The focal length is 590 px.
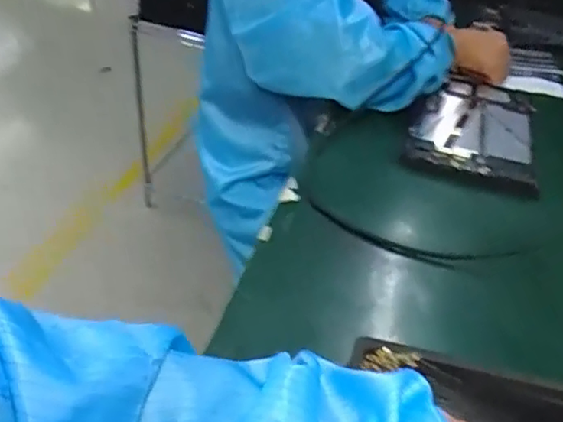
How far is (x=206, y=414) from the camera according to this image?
27.7 centimetres

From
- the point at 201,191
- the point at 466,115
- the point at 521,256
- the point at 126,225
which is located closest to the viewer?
the point at 521,256

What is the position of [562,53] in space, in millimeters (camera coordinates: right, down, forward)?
(474, -265, 990)

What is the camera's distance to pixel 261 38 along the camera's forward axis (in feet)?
2.548

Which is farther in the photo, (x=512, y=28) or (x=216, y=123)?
(x=512, y=28)

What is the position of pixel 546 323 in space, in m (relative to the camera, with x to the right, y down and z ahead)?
(0.250, 0.106, 0.554)

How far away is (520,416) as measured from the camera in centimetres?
42.6

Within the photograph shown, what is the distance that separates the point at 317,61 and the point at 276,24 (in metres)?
0.075

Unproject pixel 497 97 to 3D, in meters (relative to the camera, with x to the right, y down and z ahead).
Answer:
(0.297, -0.156, 0.807)

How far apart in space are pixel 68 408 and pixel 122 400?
0.029 meters

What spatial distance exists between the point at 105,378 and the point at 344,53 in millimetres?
554

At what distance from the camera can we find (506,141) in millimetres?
731

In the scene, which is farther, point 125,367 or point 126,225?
point 126,225

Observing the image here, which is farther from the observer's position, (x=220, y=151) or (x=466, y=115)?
(x=220, y=151)

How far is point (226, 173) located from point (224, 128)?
0.075m

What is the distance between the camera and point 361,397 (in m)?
0.314

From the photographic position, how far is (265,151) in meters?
0.877

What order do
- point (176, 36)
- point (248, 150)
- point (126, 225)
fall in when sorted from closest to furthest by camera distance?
point (248, 150) < point (176, 36) < point (126, 225)

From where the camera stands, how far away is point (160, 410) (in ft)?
0.890

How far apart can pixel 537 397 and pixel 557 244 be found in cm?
16.9

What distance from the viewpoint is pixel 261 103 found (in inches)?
33.19

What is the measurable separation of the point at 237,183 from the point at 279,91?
0.632 ft

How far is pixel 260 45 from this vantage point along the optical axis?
0.785m
